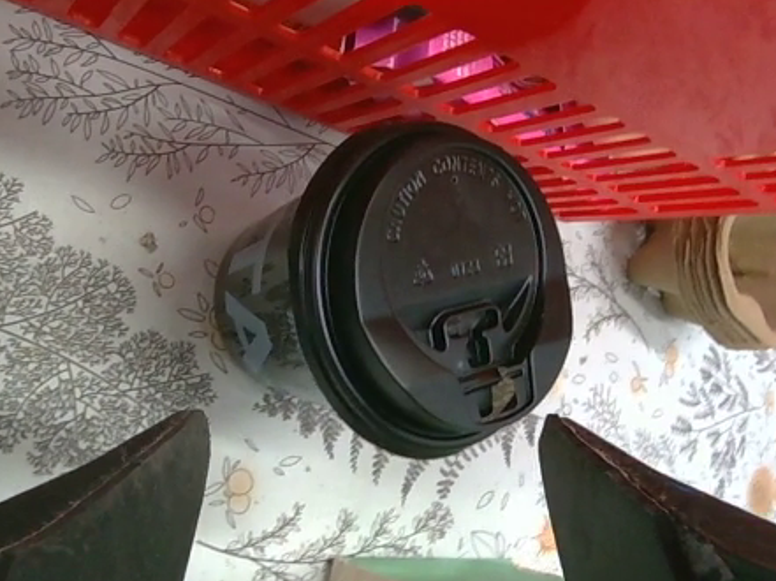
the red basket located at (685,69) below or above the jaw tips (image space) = Above
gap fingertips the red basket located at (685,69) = 4.8 inches
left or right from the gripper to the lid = Right
